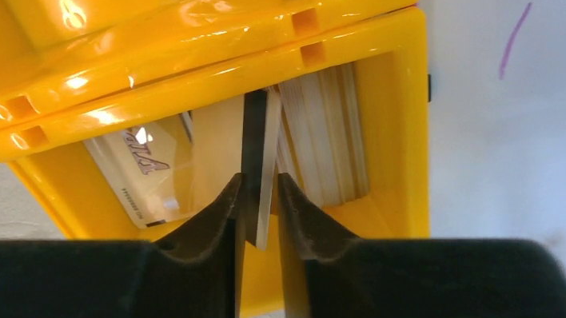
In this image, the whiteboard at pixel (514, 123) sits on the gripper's right.
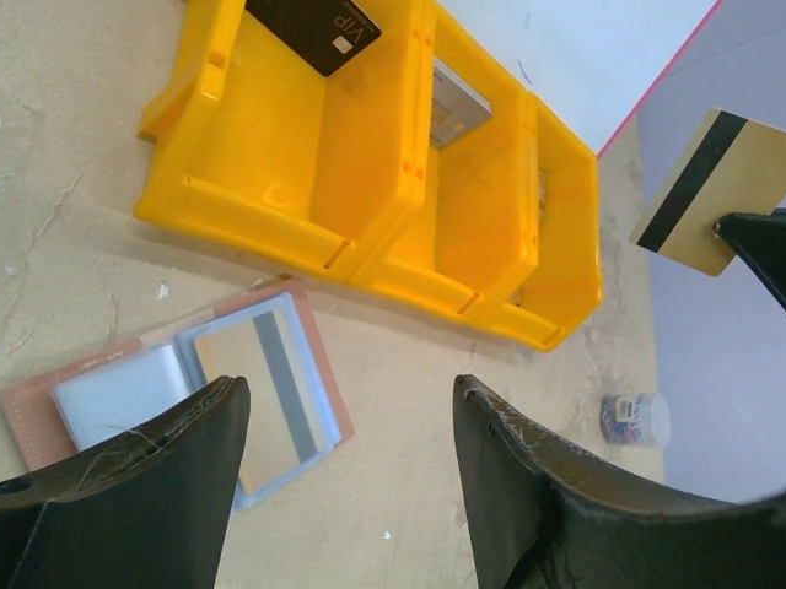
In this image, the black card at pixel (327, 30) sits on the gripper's left.
